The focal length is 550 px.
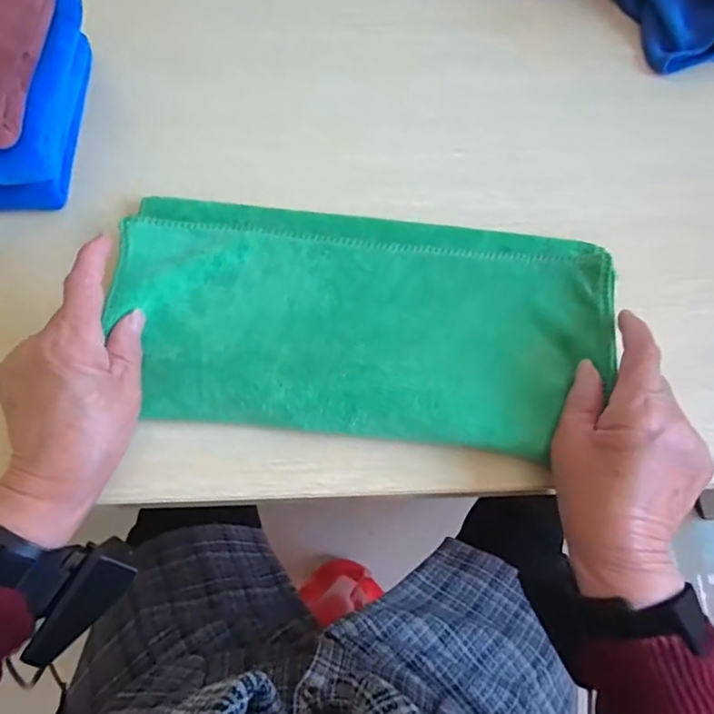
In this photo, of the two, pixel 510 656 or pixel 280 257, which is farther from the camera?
pixel 510 656

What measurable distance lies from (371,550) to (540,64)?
0.874 metres

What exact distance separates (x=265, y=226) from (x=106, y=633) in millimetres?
390

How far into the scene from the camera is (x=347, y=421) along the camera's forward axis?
33.3cm

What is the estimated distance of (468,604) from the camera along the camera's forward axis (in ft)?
1.718

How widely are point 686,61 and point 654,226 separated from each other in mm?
178

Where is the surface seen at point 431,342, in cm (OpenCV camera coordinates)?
(4.8, -1.0, 35.6)

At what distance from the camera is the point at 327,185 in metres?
0.449

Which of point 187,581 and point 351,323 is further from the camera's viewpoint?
point 187,581

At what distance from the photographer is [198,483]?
0.339 meters

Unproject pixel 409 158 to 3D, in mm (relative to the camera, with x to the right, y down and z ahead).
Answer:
(43, -162, 450)

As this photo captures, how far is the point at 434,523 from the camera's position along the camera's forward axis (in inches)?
41.30

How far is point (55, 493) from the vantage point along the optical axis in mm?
293

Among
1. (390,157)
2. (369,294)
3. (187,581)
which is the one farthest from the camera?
(187,581)

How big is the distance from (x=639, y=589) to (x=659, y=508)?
4.4 centimetres

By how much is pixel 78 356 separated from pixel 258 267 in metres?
0.132

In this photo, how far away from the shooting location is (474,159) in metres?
0.446

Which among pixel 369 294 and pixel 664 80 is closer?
pixel 369 294

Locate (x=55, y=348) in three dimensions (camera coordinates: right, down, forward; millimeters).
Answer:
(-160, -5, 294)

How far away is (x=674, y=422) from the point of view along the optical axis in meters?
0.298

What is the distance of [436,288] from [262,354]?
0.125m

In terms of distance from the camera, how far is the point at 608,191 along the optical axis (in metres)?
0.432

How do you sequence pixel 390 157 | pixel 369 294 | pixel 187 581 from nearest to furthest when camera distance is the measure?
pixel 369 294
pixel 390 157
pixel 187 581
